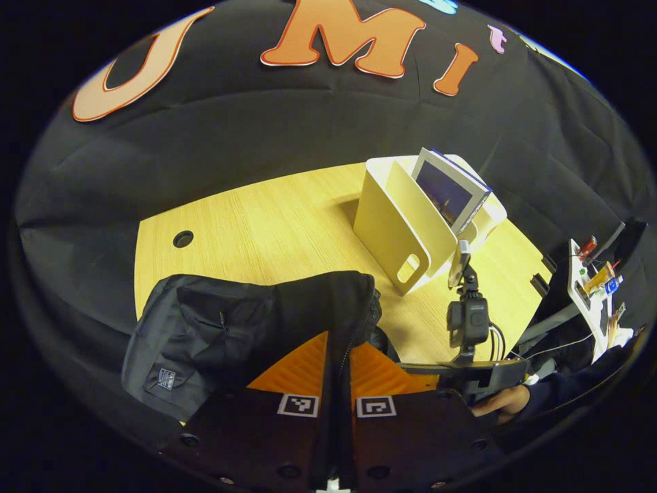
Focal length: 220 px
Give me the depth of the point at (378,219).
Looking through the camera, the point at (378,219) is about 423 mm away.
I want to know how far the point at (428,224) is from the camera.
The estimated depth of the point at (428,224) from the camera is 408 mm.
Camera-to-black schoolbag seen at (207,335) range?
The distance from the camera to the black schoolbag seen at (207,335) is 265 mm.
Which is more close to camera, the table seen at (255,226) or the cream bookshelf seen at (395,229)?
Weighing the table seen at (255,226) against the cream bookshelf seen at (395,229) for camera distance, the nearer is the cream bookshelf.
